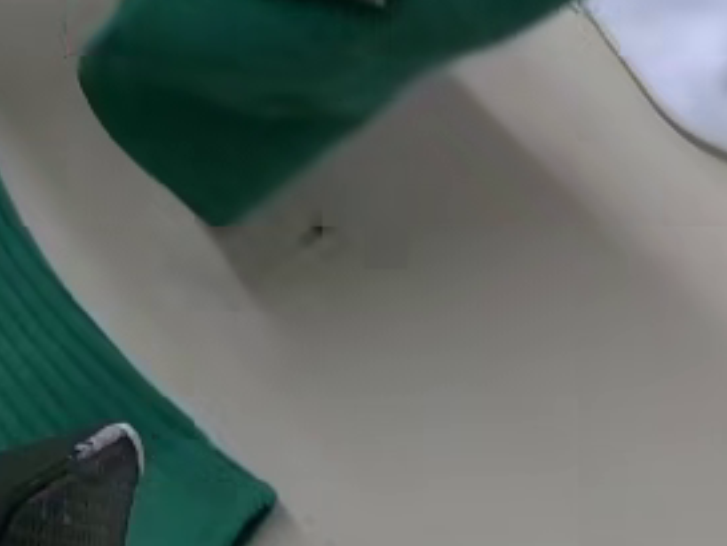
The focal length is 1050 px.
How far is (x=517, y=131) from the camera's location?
24.5 centimetres

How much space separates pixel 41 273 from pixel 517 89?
119 millimetres

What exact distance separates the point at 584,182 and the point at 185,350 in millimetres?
99

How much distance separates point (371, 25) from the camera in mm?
153

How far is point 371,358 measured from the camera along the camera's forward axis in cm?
21.0

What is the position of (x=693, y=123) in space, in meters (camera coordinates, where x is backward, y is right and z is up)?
(-0.253, 0.081, 0.036)

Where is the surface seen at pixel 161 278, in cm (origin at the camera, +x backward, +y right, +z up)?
(-21.5, -4.1, -0.2)

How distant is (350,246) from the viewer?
0.222 m

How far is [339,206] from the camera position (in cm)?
22.7

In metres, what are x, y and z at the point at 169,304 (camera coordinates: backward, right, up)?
(-0.212, -0.039, -0.007)

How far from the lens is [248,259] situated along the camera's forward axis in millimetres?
219

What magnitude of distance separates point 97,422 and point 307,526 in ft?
0.141

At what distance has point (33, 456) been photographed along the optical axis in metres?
0.087

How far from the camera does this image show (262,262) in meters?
0.219

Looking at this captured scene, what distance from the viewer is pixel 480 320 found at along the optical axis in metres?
0.217
